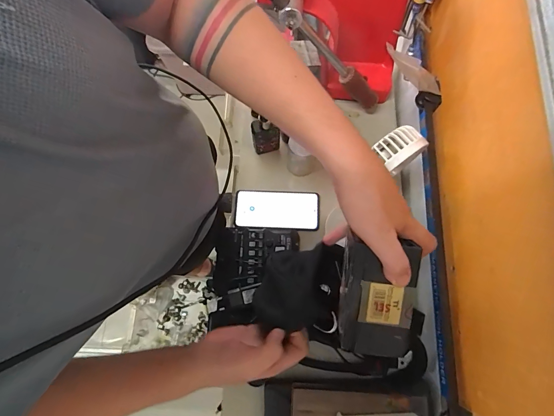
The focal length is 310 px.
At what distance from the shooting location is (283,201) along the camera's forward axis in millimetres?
613

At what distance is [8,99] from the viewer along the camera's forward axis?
0.178 meters

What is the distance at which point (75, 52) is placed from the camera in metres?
0.208

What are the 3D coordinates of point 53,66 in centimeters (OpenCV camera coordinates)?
(-14.0, -8.8, 19.4)

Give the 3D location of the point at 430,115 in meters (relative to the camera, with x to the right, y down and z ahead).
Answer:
(0.242, -0.146, 0.491)

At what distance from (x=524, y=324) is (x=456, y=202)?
7.07 inches

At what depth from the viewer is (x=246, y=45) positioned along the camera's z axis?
302 mm

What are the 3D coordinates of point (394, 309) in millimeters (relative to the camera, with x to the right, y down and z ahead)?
(128, 111, 337)

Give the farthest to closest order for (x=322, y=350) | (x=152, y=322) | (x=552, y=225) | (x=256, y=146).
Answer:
1. (x=152, y=322)
2. (x=256, y=146)
3. (x=322, y=350)
4. (x=552, y=225)

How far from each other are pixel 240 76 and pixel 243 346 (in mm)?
314

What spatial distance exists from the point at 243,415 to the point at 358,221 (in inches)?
16.01

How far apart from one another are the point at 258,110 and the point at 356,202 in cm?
14.6

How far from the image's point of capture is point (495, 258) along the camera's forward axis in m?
0.347

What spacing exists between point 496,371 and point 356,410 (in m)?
0.222

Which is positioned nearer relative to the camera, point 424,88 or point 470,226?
point 470,226

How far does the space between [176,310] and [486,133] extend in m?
0.703

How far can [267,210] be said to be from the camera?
23.97 inches

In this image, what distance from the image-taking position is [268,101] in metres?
0.321

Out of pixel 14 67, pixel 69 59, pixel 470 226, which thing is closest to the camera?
pixel 14 67

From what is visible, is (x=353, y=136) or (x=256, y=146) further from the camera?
(x=256, y=146)

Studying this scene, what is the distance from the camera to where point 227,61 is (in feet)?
1.022

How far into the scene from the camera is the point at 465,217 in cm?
40.7

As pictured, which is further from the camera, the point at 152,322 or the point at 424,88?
the point at 152,322
